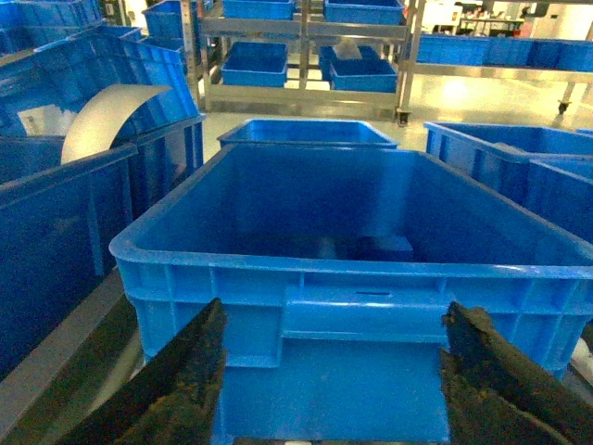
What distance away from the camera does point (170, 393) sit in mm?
69

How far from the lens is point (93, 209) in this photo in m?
0.465

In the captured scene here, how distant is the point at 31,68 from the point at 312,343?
640mm

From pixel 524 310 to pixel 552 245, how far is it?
0.284ft

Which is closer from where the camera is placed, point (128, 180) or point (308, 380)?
point (308, 380)

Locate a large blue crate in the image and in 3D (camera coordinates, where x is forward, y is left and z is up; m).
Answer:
[356, 277], at (0.218, -0.029, -0.027)

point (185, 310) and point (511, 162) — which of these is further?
point (511, 162)

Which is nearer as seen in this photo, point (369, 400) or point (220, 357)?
point (220, 357)

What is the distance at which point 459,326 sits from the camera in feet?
0.302

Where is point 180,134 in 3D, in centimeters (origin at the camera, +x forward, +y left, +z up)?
(84.6, 28.7, 21.8)

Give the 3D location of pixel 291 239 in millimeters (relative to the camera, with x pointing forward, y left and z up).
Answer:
(647, 26, -16)

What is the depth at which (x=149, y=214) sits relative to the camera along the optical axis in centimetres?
28.5

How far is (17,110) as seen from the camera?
610mm

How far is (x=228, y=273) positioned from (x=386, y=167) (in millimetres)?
458

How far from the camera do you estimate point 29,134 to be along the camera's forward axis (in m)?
0.627

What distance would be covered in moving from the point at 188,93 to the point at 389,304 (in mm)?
886

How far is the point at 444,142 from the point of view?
90.0 centimetres

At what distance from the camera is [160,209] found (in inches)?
11.74
